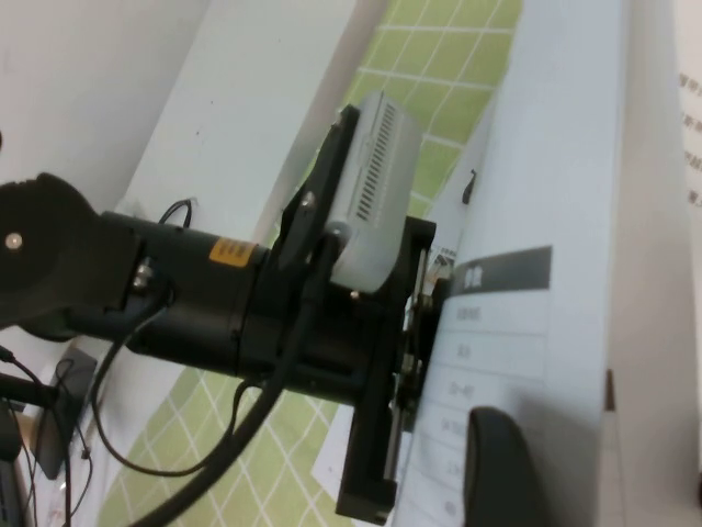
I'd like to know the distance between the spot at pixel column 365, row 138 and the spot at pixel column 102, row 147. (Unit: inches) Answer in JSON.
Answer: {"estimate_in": 37.4}
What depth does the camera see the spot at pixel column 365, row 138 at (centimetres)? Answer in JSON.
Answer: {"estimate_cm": 23.5}
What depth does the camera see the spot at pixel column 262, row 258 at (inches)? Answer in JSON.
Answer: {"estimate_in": 10.8}
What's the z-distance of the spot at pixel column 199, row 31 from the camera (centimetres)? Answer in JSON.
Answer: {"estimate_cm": 110.0}
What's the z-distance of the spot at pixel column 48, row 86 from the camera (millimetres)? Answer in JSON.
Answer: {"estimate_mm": 1010}
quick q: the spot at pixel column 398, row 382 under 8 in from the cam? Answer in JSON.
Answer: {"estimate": false}
